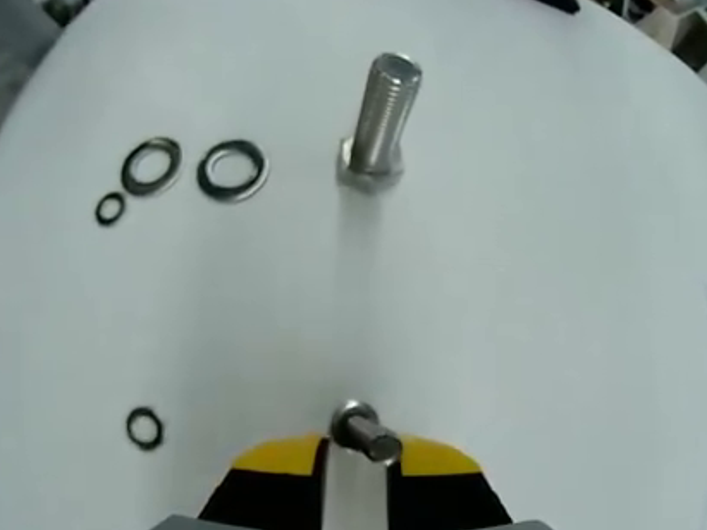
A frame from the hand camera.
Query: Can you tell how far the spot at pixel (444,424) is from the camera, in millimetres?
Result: 141 millimetres.
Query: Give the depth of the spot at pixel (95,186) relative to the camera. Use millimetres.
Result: 154 millimetres.
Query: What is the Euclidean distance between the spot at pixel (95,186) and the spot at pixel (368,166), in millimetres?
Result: 142 millimetres.
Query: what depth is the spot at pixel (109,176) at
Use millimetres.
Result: 157 millimetres.
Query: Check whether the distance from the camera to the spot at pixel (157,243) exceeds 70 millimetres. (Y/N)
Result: Y.
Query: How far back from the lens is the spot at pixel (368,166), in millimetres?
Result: 157 millimetres.
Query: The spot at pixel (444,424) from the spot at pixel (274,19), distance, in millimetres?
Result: 267 millimetres.
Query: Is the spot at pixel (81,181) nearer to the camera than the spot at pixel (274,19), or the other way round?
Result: The spot at pixel (81,181).
